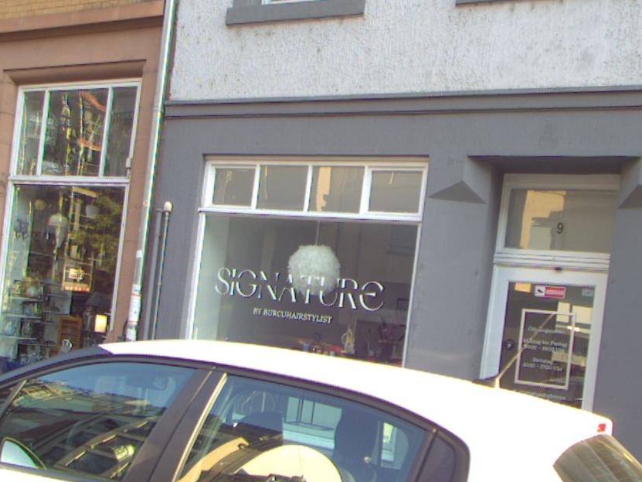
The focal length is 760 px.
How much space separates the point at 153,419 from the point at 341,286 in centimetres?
300

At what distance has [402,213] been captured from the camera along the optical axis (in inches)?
270

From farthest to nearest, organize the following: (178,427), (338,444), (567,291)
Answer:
(567,291)
(178,427)
(338,444)

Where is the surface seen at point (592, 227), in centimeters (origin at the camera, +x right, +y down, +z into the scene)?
(226, -9, 644)

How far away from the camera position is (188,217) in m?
7.66

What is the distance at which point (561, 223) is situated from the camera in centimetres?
657

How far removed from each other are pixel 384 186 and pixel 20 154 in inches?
186

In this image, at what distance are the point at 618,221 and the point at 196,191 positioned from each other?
12.8 feet

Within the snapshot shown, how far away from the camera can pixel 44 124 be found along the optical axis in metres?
9.04

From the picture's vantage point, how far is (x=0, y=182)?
29.8 ft

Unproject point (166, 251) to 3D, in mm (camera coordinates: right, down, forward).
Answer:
(-1554, 109, 7715)

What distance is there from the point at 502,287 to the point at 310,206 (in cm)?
188

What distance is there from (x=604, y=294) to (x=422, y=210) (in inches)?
65.0

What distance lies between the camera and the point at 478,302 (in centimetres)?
641

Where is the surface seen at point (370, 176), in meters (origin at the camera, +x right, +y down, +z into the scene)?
(0.44, -0.54, 6.90)

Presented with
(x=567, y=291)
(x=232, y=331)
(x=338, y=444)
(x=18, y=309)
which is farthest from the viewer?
(x=18, y=309)

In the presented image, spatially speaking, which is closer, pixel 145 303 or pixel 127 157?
pixel 145 303

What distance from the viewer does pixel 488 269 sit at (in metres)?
6.58

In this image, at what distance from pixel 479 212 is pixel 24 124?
18.9ft

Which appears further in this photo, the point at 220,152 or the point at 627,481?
the point at 220,152

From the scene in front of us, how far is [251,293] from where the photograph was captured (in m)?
8.87

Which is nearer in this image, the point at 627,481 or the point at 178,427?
the point at 627,481

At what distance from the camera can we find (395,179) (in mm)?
7076
